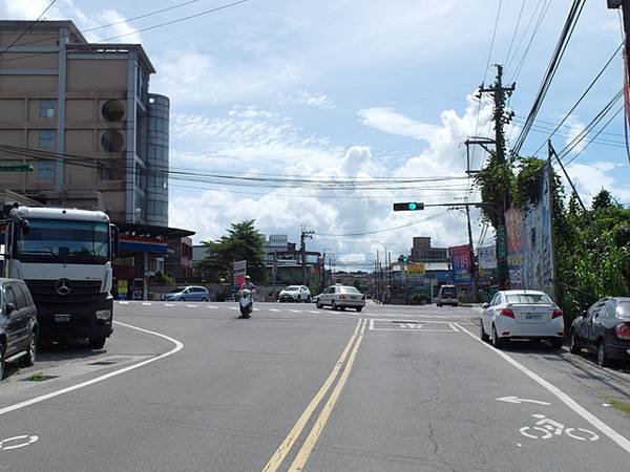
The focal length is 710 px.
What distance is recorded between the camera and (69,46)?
7706 cm

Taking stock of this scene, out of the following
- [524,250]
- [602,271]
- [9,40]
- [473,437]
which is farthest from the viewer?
[9,40]

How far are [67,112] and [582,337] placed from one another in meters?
70.9

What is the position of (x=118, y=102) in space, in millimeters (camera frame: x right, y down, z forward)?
(-21587, -14679, 78000)

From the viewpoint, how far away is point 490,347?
62.0 feet

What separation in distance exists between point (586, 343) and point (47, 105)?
238 ft

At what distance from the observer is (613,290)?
19.2 metres

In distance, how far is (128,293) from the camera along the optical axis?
62625 mm

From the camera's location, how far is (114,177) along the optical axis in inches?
3086

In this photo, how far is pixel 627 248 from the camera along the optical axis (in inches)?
901

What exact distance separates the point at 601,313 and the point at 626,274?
20.0 feet

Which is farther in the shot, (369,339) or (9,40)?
(9,40)

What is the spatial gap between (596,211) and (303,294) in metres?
28.9

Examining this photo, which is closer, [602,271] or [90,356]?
[90,356]

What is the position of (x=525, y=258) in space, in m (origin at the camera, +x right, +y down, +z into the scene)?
(7.97, 0.85, 26.92)

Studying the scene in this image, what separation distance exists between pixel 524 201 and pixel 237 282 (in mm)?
40066

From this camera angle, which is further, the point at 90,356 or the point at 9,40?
the point at 9,40

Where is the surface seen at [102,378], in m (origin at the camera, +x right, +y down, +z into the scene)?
(-3.69, 2.47, 12.34)

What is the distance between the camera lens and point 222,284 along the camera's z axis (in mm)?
74188

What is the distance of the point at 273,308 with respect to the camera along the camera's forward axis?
3584 centimetres

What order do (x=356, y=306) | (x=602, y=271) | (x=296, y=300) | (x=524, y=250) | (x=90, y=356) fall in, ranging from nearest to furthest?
(x=90, y=356), (x=602, y=271), (x=524, y=250), (x=356, y=306), (x=296, y=300)

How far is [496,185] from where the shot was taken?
34.6m

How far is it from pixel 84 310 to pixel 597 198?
33613mm
